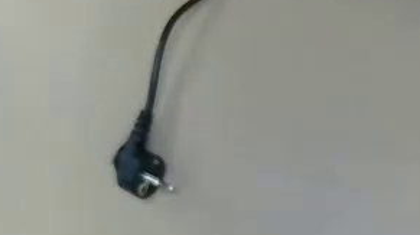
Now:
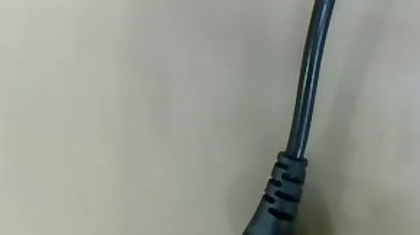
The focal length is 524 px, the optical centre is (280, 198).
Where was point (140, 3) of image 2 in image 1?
[92, 58]
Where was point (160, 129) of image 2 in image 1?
[94, 110]
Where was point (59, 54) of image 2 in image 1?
[54, 80]
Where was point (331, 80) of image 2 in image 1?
[167, 83]
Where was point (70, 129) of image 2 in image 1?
[53, 113]
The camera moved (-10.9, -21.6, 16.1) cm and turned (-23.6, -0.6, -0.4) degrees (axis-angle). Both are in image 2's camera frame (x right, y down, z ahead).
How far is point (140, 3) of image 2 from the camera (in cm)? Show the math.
In image 1: (92, 58)
Lens distortion: too large to triangulate
Depth by eye ≈ 19.2 cm
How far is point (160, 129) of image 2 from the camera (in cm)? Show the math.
In image 1: (94, 110)
Lens distortion: too large to triangulate
Depth by eye ≈ 20.3 cm
